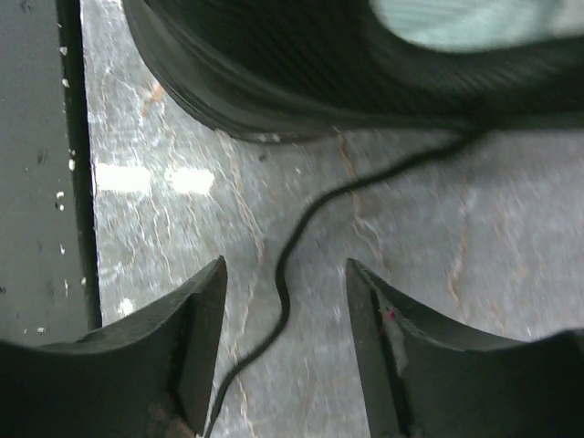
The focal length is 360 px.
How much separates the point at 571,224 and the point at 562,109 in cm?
13.0

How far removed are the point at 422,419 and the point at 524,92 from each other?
0.063m

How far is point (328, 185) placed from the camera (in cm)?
15.5

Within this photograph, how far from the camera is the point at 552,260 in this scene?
0.167 meters

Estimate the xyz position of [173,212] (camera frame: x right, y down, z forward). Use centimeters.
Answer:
(-5.1, -0.3, 15.7)

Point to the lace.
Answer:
(302,223)

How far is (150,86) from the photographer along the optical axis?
14.2 cm

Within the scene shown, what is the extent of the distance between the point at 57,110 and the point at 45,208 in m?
0.043

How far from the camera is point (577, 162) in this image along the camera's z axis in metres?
0.154

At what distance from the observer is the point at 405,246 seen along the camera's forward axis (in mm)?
163

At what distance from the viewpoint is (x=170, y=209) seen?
0.156m

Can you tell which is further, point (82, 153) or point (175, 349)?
point (82, 153)

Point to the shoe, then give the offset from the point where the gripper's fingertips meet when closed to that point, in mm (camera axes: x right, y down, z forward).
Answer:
(365,82), offset (14, -43, -91)

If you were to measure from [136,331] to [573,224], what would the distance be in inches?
7.30

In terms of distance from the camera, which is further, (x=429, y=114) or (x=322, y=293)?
(x=322, y=293)

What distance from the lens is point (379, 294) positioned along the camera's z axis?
10.3cm

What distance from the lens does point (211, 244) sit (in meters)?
0.161

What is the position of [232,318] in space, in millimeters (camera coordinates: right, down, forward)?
(-28, 48, 172)

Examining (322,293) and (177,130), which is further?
(322,293)
